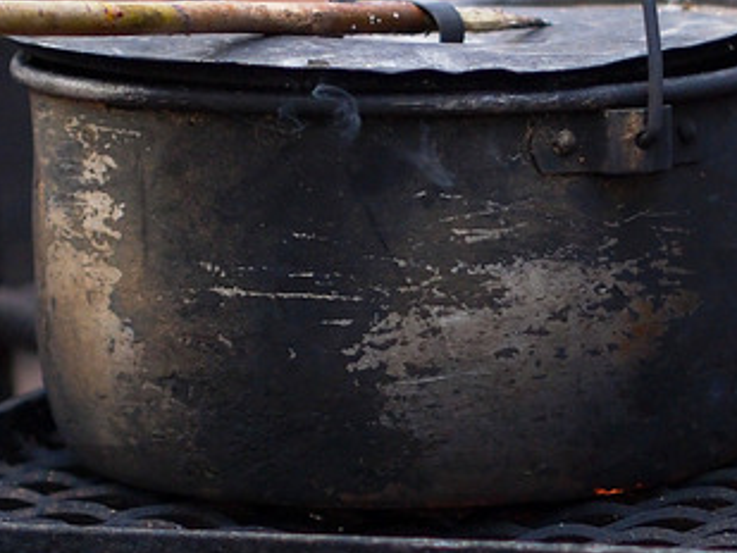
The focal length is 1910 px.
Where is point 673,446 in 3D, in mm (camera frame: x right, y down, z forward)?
(312, 174, 1939)

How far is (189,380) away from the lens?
1902mm

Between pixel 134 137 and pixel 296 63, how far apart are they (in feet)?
0.67

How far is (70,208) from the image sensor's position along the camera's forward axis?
199cm

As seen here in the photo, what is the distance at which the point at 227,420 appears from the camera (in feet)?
6.20

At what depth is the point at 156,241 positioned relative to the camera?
1894mm

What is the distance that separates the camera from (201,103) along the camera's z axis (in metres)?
1.83

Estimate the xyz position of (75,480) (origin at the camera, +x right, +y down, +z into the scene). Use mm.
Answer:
(-328, 228, 2130)

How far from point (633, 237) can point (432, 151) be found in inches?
8.7

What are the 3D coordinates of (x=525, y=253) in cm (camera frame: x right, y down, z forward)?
(15, -2, 182)

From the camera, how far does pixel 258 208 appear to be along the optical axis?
1835 mm

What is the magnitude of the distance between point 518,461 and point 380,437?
14 centimetres

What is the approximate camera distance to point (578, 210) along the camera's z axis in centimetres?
183

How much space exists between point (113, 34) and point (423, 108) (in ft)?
0.96

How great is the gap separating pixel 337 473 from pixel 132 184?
0.35 m

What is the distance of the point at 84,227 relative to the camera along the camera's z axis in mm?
1969

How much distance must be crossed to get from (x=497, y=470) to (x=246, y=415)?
25cm

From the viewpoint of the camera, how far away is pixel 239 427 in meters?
1.89
